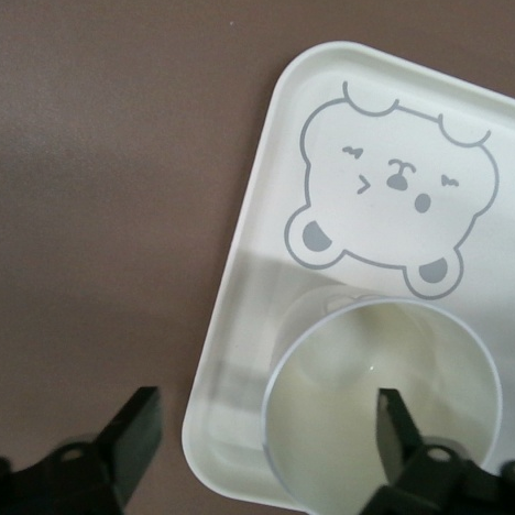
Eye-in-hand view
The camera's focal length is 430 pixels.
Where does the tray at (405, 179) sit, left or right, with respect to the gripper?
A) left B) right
B

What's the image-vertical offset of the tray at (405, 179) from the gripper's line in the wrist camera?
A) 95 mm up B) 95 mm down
A

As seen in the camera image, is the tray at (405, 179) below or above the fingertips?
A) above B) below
A

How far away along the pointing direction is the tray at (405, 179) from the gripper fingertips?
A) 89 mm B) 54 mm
B

